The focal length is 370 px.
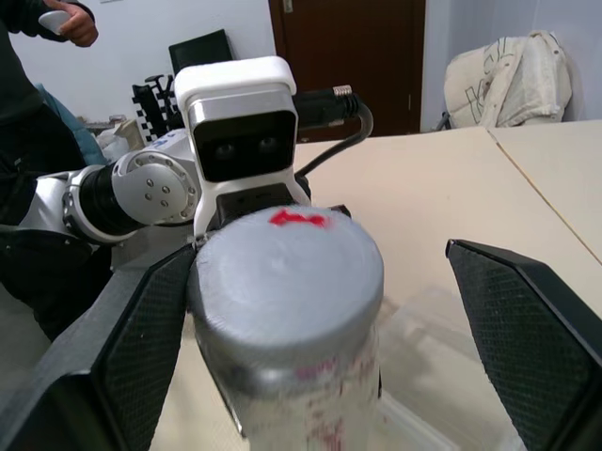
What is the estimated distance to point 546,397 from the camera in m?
0.065

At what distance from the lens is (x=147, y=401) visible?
68 millimetres

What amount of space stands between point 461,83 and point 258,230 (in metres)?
1.384

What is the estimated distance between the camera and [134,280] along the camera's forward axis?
0.070m

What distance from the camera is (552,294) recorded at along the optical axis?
67 millimetres

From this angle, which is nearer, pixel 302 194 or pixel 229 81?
pixel 229 81

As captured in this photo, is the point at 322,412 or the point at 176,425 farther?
the point at 176,425

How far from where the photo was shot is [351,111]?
180mm

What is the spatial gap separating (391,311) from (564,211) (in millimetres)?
253

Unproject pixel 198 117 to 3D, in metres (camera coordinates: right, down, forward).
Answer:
(-0.034, -0.037, 0.130)

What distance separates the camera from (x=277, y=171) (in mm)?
169

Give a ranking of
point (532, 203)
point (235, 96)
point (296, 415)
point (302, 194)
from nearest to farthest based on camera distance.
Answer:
point (296, 415), point (235, 96), point (302, 194), point (532, 203)

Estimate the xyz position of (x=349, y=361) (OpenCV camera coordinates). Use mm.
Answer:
(12, 31, 82)

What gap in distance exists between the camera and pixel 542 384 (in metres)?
0.066

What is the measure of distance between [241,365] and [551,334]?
0.195 ft

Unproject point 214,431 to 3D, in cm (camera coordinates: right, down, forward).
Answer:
(-5.6, 14.7, 25.9)

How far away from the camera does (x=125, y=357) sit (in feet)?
0.199

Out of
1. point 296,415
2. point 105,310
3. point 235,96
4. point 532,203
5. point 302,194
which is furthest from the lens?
point 532,203

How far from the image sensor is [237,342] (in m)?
0.078

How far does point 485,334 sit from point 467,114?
1.363 meters

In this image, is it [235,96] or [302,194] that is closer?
[235,96]

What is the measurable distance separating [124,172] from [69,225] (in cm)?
7.7
